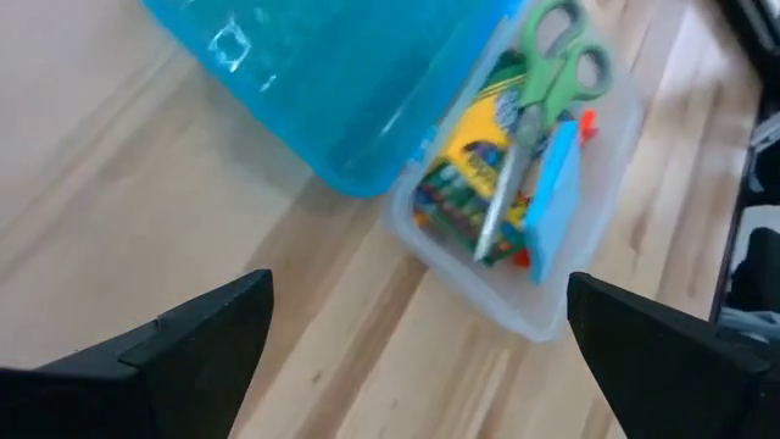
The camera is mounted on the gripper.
**Question:** To point the jaws dead-on at the yellow-green crayon box at x=469, y=159, how much should they move horizontally and vertically in the tool frame?
**Answer:** 3.0 centimeters right, 1.6 centimeters up

**Question:** Which way should I jog the tool to line it up with the light-blue notepad at x=555, y=189, left or right?
**Answer:** right

**Question:** Still short of the yellow-green crayon box at x=469, y=159 after the jaws advance 5 centimeters straight ahead? (yes/no)
**Answer:** yes

**Question:** How far is the light-blue notepad at x=555, y=189 in front of your fingers, counting only the gripper's forward direction?
**Answer:** 11.5 centimeters

